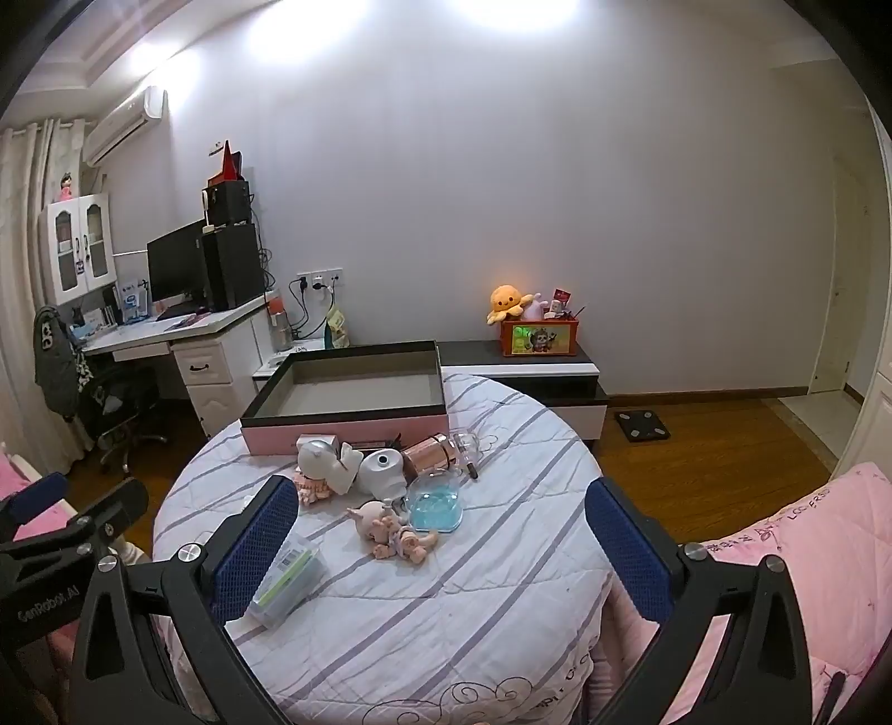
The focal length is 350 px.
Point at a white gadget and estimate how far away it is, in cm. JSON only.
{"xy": [382, 472], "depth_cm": 33.8}
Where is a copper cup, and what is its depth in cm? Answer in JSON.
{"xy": [430, 452], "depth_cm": 36.9}
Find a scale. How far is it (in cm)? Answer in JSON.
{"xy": [641, 427], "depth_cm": 152.8}
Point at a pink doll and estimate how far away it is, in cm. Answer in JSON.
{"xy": [396, 530], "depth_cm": 28.8}
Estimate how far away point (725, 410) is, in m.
1.599
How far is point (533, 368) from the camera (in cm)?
132.2
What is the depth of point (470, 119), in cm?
118.4
